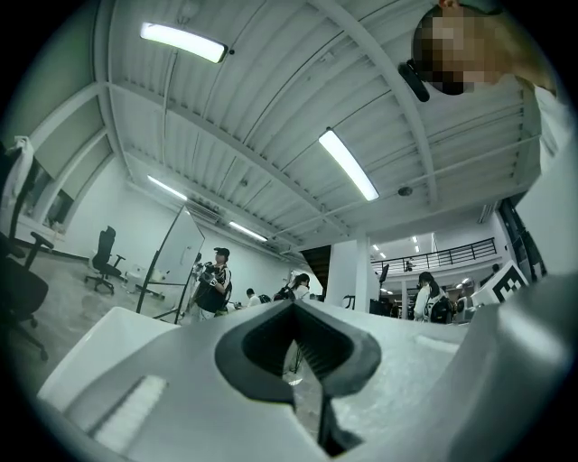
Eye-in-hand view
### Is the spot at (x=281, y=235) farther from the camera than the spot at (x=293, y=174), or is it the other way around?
The spot at (x=281, y=235).

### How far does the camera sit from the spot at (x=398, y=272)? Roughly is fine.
19 feet.

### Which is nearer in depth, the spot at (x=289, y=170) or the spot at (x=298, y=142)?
The spot at (x=298, y=142).

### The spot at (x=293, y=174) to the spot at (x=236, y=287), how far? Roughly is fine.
12 feet.

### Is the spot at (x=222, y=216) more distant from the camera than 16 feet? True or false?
False.

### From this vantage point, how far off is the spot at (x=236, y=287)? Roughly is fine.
13 feet.

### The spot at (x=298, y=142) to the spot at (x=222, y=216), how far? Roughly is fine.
10 feet.

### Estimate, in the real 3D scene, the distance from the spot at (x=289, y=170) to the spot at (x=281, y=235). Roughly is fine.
7 feet.

